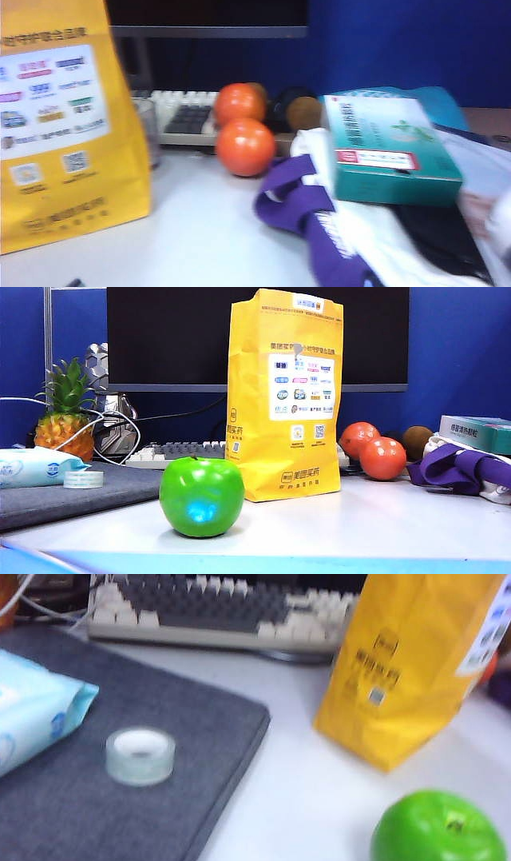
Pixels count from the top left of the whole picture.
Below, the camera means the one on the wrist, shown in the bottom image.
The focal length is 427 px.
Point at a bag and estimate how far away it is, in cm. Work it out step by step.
Pixel: (416, 640)
Opposite edges: (364, 586), (492, 656)
Size in pixels = sqrt((492 - 364)^2 + (656 - 586)^2) = 146 px
Physical size ≈ 12.0 cm
Distance from the camera = focal length * physical size / size in pixels = 427 * 12.0 / 146 = 35.1 cm
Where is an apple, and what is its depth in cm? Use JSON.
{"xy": [436, 851], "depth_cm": 24.6}
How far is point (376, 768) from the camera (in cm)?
41.4
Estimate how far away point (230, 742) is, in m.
0.359
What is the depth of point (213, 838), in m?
0.302
